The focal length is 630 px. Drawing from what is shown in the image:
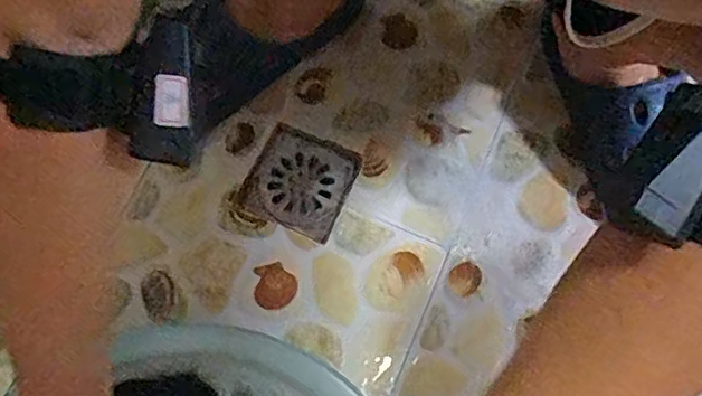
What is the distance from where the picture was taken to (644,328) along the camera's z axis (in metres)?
0.279

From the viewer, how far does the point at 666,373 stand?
0.916 ft

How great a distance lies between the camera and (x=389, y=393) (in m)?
0.546

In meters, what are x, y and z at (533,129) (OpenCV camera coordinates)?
(0.184, -0.069, 0.635)

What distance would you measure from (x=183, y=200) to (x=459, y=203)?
0.266 meters

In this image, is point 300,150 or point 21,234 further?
point 300,150

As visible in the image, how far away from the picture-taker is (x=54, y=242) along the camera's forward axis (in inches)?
13.71

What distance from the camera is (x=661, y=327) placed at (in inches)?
10.91

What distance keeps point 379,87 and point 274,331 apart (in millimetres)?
271

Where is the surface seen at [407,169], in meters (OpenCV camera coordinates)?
(0.055, -0.028, 0.619)

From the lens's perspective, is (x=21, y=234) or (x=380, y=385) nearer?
(x=21, y=234)

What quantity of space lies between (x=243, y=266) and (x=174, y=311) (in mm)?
72

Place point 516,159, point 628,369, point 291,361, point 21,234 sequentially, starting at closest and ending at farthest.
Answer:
point 628,369, point 21,234, point 291,361, point 516,159

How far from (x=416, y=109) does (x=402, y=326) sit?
0.724 ft

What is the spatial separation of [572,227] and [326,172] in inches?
9.53

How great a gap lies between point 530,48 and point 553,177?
144 mm

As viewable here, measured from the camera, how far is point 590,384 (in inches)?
11.25

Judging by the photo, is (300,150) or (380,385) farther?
(300,150)

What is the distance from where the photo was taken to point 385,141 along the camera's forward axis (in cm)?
63.3

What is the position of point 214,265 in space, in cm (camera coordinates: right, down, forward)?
(-12.7, 6.3, 58.4)

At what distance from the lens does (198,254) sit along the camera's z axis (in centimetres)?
59.0

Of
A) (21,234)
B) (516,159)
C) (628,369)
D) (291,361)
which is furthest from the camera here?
(516,159)

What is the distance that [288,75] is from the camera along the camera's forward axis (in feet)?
2.120
